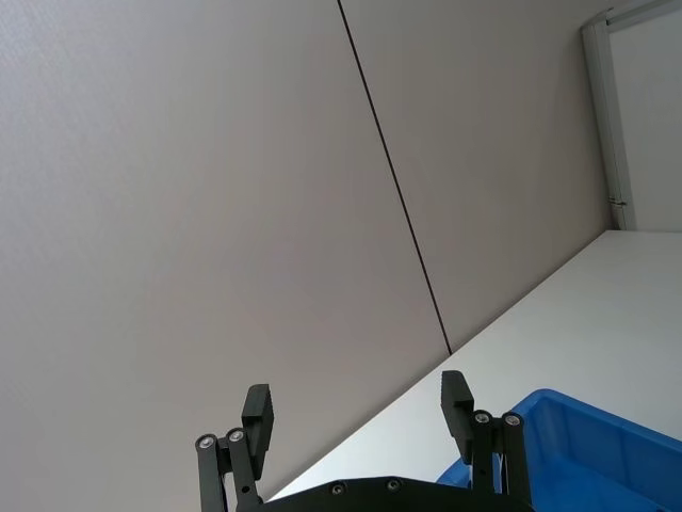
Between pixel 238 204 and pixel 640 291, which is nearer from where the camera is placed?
pixel 238 204

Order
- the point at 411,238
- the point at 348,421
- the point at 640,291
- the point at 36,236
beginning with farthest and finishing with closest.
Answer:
1. the point at 640,291
2. the point at 411,238
3. the point at 348,421
4. the point at 36,236

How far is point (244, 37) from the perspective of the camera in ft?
1.323

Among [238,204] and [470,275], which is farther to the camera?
[470,275]

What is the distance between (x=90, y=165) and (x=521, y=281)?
0.587 metres

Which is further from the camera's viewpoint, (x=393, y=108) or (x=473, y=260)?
(x=473, y=260)

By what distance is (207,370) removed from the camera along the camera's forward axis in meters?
0.399

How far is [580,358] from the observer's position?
0.485 meters

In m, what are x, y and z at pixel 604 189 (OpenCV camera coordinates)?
(0.468, -0.108, 0.743)

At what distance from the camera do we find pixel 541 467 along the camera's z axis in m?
0.364

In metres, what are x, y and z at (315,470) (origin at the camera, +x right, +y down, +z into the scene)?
(-0.029, 0.238, 0.450)

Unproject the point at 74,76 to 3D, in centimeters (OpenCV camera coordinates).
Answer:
(-21.4, -13.8, 33.1)

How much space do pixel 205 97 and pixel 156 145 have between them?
0.065 meters

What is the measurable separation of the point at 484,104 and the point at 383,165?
19.5 centimetres

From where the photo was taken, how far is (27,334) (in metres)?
0.322

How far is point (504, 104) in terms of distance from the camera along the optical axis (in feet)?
1.949

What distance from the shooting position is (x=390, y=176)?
0.504 meters

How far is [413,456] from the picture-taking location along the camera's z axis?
16.95 inches

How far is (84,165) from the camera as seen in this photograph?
338mm

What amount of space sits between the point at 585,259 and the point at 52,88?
74.1cm

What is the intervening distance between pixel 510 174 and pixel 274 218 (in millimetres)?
375

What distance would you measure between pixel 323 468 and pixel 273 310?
0.591ft

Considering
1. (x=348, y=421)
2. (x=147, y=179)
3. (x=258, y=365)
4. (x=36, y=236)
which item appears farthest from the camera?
(x=348, y=421)
